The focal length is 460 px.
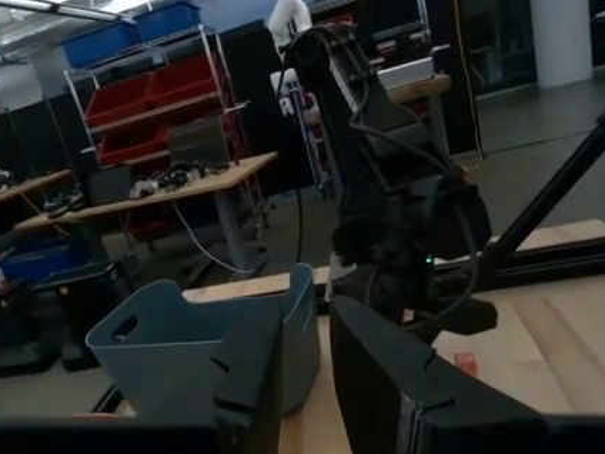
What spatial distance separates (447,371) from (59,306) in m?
2.645

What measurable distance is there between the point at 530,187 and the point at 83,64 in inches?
126.89

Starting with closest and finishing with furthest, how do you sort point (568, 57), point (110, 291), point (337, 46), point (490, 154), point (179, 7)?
point (337, 46) < point (110, 291) < point (179, 7) < point (490, 154) < point (568, 57)

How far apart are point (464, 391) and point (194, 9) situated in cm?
354.8

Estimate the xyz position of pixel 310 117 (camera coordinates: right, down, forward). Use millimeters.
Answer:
(34, -588, 2522)

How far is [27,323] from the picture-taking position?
2.464 meters

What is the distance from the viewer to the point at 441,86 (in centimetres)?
240.9

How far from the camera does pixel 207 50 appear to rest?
318.2 centimetres

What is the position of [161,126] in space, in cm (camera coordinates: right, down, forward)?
(-104.3, -74.2, 334.0)

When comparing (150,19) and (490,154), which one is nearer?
(150,19)

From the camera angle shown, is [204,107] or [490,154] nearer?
[204,107]

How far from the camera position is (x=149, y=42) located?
3170 millimetres

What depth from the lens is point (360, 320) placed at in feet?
0.297

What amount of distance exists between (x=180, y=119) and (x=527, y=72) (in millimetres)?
3486

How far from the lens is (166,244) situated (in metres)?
3.761

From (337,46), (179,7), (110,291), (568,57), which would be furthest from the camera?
(568,57)

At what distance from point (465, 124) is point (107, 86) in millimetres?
2786

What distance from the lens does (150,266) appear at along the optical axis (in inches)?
136.55

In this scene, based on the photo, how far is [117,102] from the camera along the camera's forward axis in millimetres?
3272

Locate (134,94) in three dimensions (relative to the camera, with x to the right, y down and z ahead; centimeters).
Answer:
(-122.0, -95.8, 326.3)

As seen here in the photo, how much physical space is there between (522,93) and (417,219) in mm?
5001

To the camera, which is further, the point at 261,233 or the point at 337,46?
the point at 261,233

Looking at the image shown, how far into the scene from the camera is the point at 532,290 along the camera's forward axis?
64.6 cm
